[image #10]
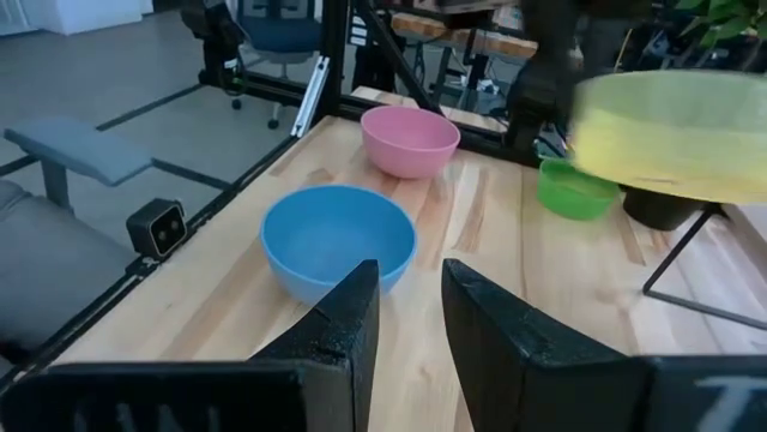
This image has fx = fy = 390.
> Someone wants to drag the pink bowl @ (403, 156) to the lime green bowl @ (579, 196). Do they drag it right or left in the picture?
right
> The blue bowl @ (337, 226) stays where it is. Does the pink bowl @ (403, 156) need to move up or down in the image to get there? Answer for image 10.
down
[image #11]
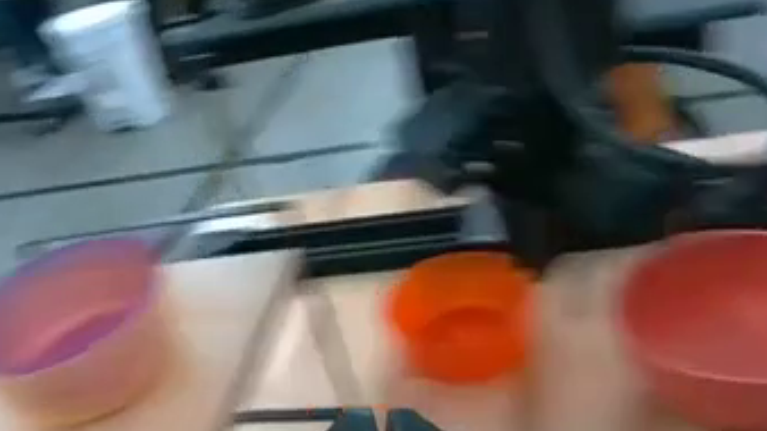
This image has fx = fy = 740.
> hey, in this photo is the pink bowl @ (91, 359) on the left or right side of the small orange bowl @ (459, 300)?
left
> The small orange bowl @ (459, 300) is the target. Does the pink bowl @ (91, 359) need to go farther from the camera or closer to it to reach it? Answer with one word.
farther
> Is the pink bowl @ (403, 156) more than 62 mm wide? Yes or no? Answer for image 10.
yes
